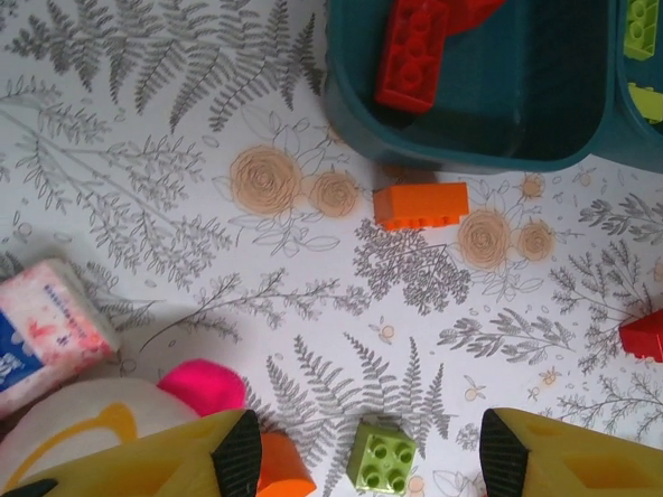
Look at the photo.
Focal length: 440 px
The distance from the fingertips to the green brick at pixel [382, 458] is 17 centimeters.
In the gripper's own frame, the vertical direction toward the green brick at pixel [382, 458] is down.
